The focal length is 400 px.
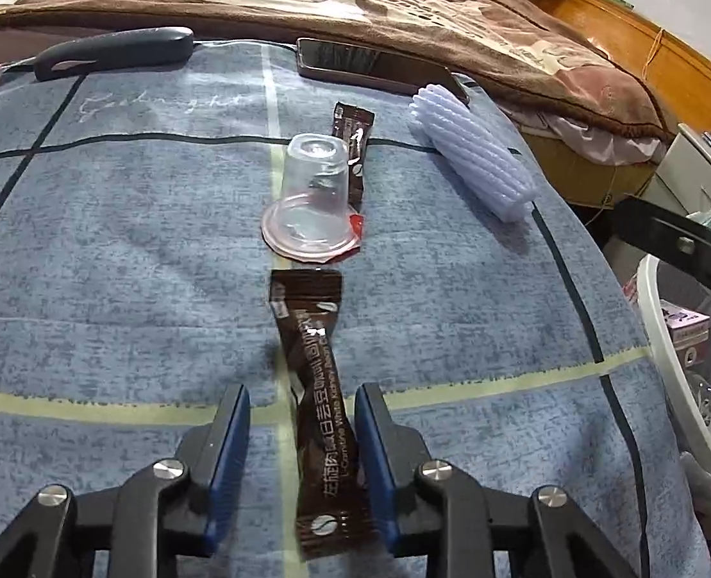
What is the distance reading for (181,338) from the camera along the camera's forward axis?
0.13 m

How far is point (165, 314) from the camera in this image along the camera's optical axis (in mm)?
132

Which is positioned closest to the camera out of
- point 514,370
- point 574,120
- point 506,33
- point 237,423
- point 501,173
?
point 237,423

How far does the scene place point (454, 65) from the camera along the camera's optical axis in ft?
2.10

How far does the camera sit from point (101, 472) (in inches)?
3.63

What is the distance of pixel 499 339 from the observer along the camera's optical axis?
16.3 centimetres

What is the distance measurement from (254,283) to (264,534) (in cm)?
9.2

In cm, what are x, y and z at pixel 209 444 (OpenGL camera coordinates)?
(-3.4, -3.7, -8.5)

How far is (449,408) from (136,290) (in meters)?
0.13

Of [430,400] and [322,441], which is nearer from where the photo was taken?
[322,441]

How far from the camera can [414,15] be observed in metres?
0.93

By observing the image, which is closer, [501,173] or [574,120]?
[501,173]

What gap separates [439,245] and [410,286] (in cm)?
3.3

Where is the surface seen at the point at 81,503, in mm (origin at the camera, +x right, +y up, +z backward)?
(-57, -47, -61)

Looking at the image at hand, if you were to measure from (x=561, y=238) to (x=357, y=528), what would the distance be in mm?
200

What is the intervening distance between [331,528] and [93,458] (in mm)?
76

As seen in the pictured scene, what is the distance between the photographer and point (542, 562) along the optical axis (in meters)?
0.06

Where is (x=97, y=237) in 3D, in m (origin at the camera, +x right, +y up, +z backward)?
(-0.111, 0.023, -0.145)

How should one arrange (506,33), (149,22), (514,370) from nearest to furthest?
(514,370) < (149,22) < (506,33)

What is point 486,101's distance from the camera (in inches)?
13.82

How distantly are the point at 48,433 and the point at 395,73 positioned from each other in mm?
359

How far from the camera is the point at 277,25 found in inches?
20.82

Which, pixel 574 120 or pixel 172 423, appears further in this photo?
pixel 574 120
